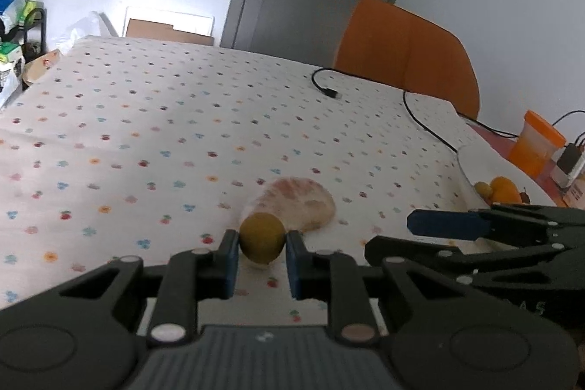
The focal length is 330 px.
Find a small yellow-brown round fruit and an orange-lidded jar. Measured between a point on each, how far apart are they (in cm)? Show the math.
Small yellow-brown round fruit: pixel (261, 232), depth: about 14.3 cm
Orange-lidded jar: pixel (539, 140), depth: about 42.5 cm
Gap in the image plane: about 49.6 cm
Depth gap = 42.5 - 14.3 = 28.2 cm
Straight-line distance = sqrt(gap in the image plane^2 + depth gap^2) = sqrt(49.6^2 + 28.2^2) = 57.1 cm
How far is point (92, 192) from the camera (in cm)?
19.0
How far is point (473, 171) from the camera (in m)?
0.333
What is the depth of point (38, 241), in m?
0.148
